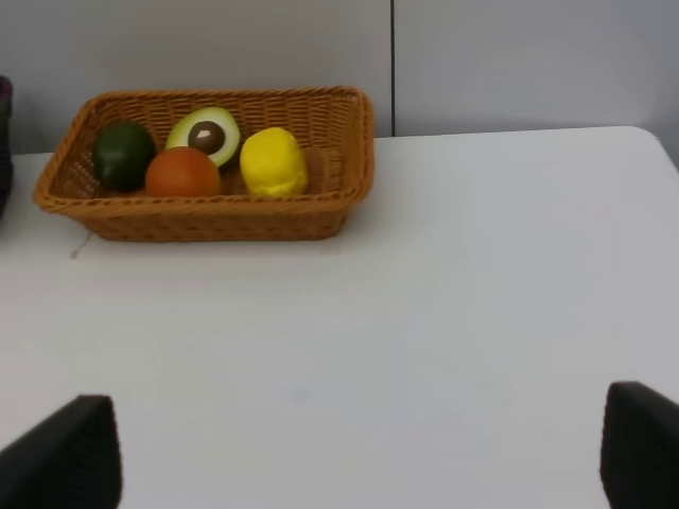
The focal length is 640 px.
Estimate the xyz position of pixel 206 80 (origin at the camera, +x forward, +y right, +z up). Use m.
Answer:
(0.698, -0.142, 0.194)

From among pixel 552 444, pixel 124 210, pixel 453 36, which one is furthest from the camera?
pixel 453 36

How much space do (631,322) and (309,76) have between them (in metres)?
0.408

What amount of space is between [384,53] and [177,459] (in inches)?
17.82

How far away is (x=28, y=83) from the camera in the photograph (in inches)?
27.71

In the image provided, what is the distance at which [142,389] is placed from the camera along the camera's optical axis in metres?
0.480

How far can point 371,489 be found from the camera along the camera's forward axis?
0.409 metres

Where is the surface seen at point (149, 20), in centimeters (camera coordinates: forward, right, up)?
(65.3, -19.1, 24.1)

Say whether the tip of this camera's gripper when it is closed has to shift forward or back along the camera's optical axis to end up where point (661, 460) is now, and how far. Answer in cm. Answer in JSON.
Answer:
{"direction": "back", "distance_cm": 2.1}

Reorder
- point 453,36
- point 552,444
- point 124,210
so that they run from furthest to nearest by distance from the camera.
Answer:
point 453,36 > point 124,210 > point 552,444

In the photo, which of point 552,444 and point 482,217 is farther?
point 482,217

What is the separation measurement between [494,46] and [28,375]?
532 mm

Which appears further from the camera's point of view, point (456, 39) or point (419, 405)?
point (456, 39)

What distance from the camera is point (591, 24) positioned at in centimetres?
64.4

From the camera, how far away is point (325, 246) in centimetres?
57.6

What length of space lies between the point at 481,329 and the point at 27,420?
34.4 centimetres

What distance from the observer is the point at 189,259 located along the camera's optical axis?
1.889 feet

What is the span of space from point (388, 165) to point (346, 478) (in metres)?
0.344

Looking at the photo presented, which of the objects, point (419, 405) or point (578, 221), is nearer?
point (419, 405)

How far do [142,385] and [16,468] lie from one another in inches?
16.14

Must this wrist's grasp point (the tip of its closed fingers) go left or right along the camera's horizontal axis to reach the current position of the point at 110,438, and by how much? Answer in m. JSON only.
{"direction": "left", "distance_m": 0.046}

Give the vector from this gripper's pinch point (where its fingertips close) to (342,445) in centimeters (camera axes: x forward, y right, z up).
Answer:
(31.3, -0.1, -9.6)

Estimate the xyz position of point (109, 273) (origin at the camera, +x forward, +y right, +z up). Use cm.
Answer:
(57.1, -20.2, -1.3)

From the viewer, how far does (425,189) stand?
627 millimetres

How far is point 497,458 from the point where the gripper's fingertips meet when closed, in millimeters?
330

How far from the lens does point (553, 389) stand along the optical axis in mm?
453

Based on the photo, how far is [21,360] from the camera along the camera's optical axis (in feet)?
1.670
